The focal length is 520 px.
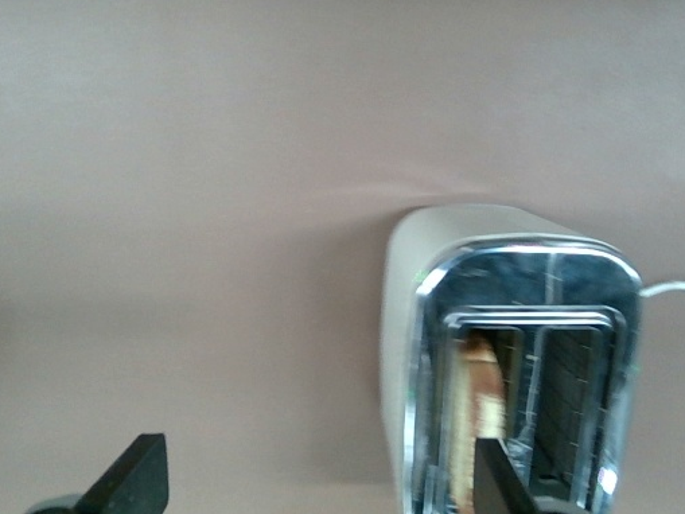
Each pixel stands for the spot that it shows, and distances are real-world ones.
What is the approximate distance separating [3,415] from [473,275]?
488mm

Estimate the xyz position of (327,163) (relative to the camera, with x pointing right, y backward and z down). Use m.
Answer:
(-0.013, -0.477, -0.085)

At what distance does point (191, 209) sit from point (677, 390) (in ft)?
1.75

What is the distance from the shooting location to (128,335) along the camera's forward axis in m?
0.51

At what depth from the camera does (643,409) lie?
0.55 meters

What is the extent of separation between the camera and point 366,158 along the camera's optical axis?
47.7cm

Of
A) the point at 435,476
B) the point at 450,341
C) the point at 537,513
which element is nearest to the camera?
the point at 537,513

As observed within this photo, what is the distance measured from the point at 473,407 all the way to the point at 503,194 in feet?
0.76

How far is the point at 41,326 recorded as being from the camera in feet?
1.66

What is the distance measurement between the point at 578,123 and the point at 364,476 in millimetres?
417

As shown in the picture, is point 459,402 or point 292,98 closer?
point 459,402

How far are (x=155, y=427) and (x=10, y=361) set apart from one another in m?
0.15

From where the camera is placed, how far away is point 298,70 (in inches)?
18.05

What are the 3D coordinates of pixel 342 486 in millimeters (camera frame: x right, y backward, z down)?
(0, -555, 246)

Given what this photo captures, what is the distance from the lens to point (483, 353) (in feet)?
1.09

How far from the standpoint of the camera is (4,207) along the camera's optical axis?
478 millimetres

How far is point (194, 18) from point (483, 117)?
268 mm

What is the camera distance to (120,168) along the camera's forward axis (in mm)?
473

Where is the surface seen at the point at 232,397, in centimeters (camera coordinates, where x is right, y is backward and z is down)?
(-11.1, -52.7, 14.2)

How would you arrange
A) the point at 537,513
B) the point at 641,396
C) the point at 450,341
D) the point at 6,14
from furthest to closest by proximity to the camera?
the point at 641,396, the point at 6,14, the point at 450,341, the point at 537,513

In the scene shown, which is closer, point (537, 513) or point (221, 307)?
point (537, 513)

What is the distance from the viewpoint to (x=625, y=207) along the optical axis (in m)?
0.49

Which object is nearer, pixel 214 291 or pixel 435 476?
pixel 435 476
